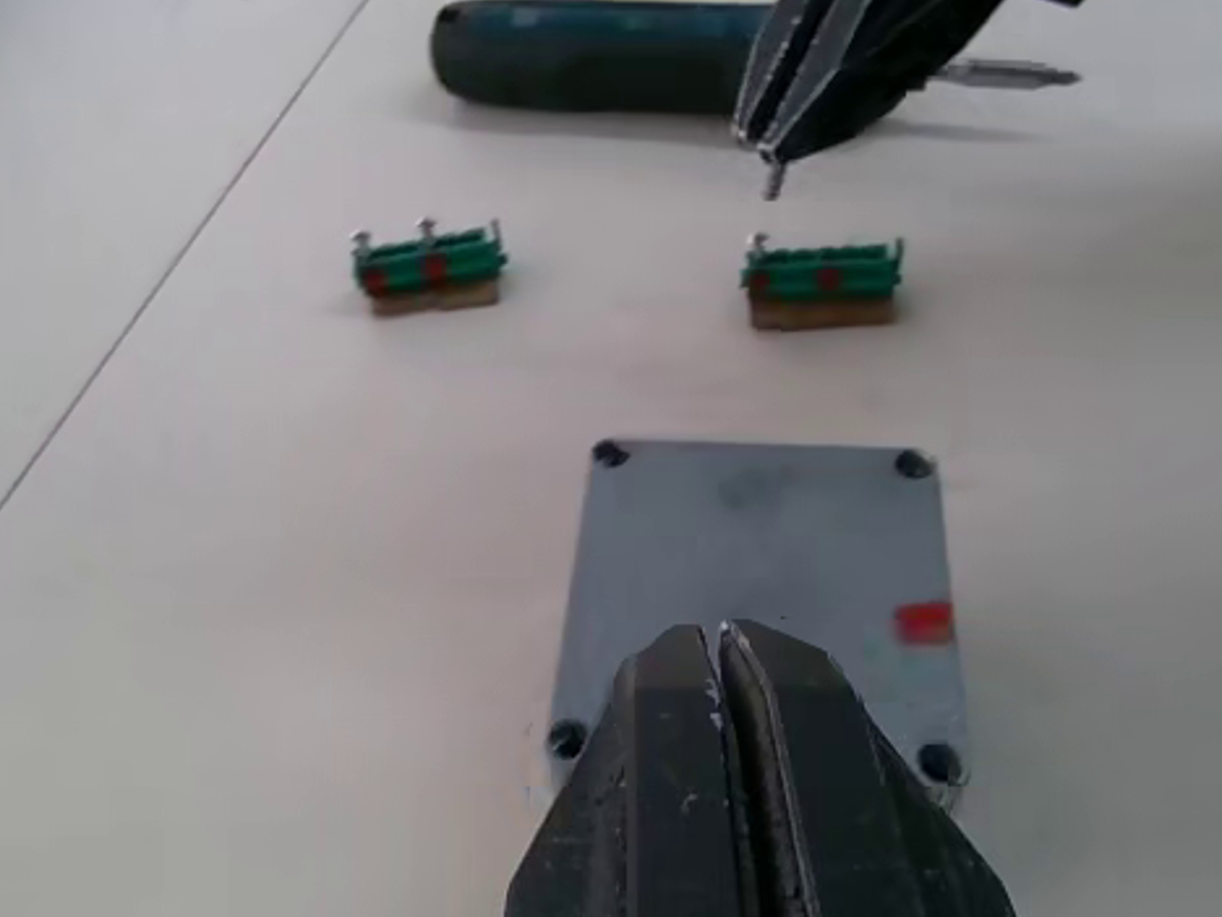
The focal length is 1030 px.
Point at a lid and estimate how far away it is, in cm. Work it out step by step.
Pixel: (758, 578)
Edges: (566, 611), (954, 629)
Size in pixels = √((954 - 566)² + (629 - 611)²) = 388 px
Real size ≈ 7.1 cm
Distance from the camera = focal length × real size / size in pixels = 1030 × 7.1 / 388 = 18.8 cm
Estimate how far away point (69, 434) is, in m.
0.31
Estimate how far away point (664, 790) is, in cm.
6.8
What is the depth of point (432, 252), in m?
0.32
